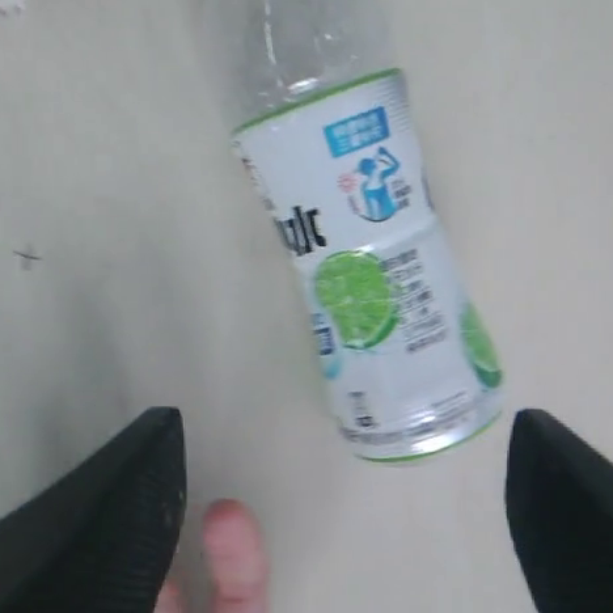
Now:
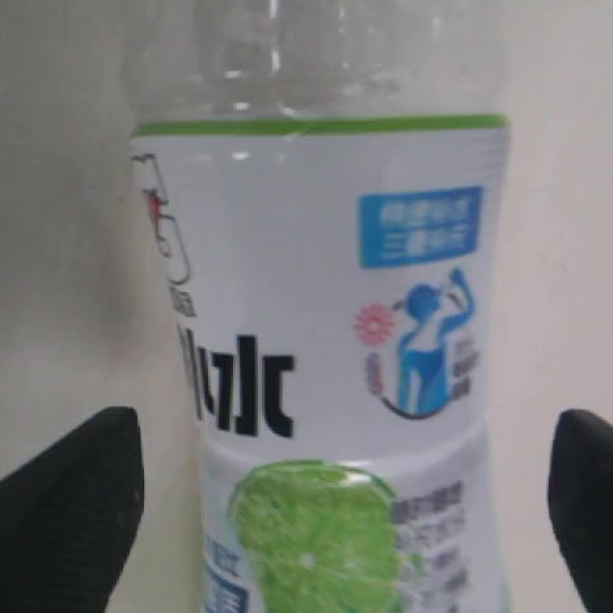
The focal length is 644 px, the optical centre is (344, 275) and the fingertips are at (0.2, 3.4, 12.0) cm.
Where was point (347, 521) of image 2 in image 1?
[361, 276]
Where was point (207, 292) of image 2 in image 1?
[276, 195]
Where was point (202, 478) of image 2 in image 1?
[299, 287]
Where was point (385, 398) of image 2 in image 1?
[362, 215]
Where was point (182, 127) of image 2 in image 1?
[244, 125]
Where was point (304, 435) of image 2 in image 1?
[331, 242]
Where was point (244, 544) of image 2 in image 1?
[322, 305]
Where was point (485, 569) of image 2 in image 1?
[445, 291]
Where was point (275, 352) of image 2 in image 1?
[308, 209]
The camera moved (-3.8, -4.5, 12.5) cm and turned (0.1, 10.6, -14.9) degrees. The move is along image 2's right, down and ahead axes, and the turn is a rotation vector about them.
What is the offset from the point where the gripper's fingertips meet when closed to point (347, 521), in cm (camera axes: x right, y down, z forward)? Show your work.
Match in image 1: (361, 276)
Lens distortion: small
Without the rotation = (361, 276) rotated by (-0.1, -10.6, 14.9) degrees = (241, 266)
Parallax in y = 266 - 521 = -255 px
Pixels from centre = 266 - 275 = -9 px
Depth = (focal length · move down - pixels from centre · move ahead) / parallax = (644 · (-4.5) - (-9) · 12.5) / (-255) = (-2898 - (-112.5)) / (-255) = -2785.5 / (-255) = 10.9 cm
Right of the camera = (x - centre x) · depth / focal length = (347 - 344) · 10.9 / 644 = 0.1 cm
Down from the camera = (y - centre y) · depth / focal length = (521 - 275) · 10.9 / 644 = 4.2 cm
Offset = (right, down, depth) - fingertips = (0.1, 4.2, 10.9) - (0.2, 3.4, 12.0) = (-0.1, 0.8, -1.1) cm
Would the fingertips close on that exact spot? yes
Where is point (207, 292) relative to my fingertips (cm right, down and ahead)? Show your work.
Match in image 1: (276, 195)
Lens distortion: small
Without the rotation = (276, 195) rotated by (-0.1, -10.6, 14.9) degrees = (177, 162)
Parallax in y = 162 - 292 = -130 px
Pixels from centre = 162 - 275 = -113 px
Depth = (focal length · move down - pixels from centre · move ahead) / parallax = (644 · (-4.5) - (-113) · 12.5) / (-130) = (-2898 - (-1412.5)) / (-130) = -1485.5 / (-130) = 11.4 cm
Right of the camera = (x - centre x) · depth / focal length = (207 - 344) · 11.4 / 644 = -2.4 cm
Down from the camera = (y - centre y) · depth / focal length = (292 - 275) · 11.4 / 644 = 0.3 cm
Offset = (right, down, depth) - fingertips = (-2.4, 0.3, 11.4) - (0.2, 3.4, 12.0) = (-2.6, -3.1, -0.6) cm
Would the fingertips close on that exact spot? no
